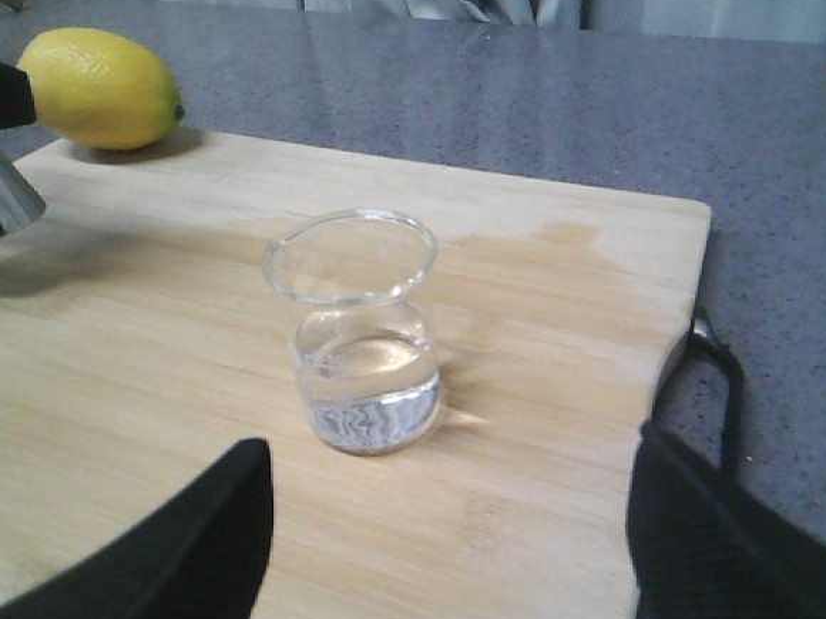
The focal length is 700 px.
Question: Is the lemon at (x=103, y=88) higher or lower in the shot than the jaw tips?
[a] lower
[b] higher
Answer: b

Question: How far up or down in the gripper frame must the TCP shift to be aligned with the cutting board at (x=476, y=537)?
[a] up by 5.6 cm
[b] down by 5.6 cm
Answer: b

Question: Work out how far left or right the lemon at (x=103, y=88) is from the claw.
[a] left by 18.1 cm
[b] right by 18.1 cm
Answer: a

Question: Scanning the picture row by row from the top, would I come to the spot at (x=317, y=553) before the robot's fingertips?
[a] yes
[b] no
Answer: b

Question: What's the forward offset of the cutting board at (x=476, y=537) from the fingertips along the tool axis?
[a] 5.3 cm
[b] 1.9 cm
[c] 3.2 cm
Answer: a

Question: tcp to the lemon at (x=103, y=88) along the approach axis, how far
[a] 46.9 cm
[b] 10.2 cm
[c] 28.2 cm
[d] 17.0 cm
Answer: c

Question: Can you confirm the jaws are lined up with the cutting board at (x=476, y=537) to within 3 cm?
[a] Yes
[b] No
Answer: b

